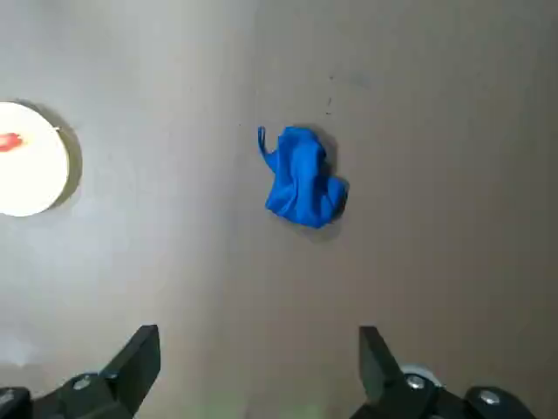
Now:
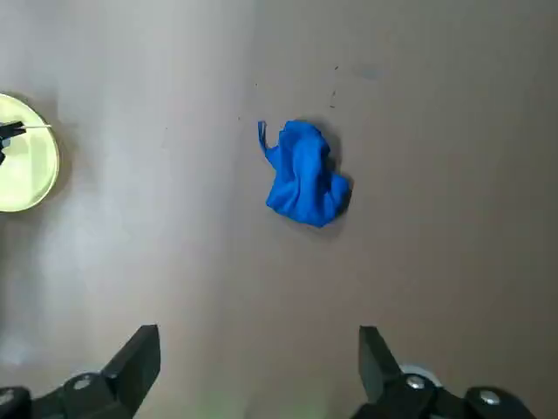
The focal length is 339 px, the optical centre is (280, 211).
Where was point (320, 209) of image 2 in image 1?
[317, 211]
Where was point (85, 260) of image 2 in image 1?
[89, 262]
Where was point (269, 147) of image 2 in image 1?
[268, 151]
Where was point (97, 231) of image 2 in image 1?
[100, 233]
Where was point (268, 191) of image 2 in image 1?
[267, 194]
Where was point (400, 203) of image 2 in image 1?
[394, 206]
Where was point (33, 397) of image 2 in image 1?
on the gripper
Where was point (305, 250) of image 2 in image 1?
[303, 252]
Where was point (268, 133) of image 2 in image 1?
[267, 139]
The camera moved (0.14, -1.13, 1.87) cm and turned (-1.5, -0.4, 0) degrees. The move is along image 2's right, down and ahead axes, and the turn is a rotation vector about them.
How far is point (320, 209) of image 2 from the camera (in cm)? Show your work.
Match in image 1: (317, 211)
Lens distortion: small
Corrected for the turn = (317, 211) rotated by (1.5, 0.4, 0) degrees = (319, 202)
Disparity in y = 202 - 209 = -7 px, too small to triangulate
Depth ~ 51.1 cm
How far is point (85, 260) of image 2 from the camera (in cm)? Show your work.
Match in image 1: (89, 262)
Lens distortion: small
Corrected for the turn = (89, 262) rotated by (1.5, 0.4, 0) degrees = (93, 253)
Disparity in x = 93 - 85 = 8 px, too small to triangulate
Depth ~ 57.2 cm
